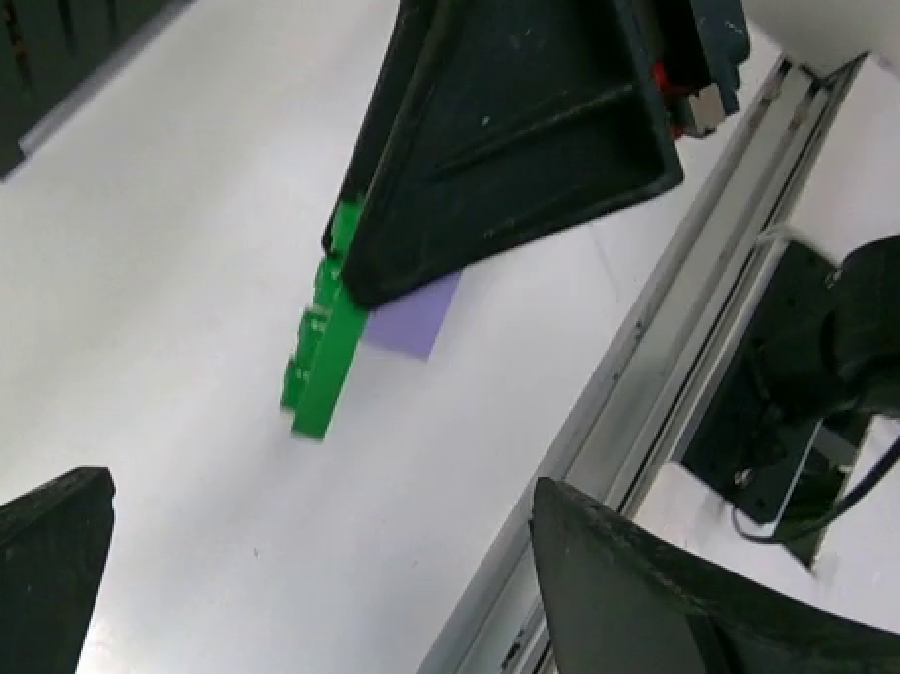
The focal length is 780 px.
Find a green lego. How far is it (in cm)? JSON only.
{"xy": [333, 324], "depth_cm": 20.5}
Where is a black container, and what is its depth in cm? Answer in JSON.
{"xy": [0, 14], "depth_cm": 32.7}
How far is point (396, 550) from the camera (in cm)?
43.3
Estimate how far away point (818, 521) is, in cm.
49.7
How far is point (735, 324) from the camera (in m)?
0.516
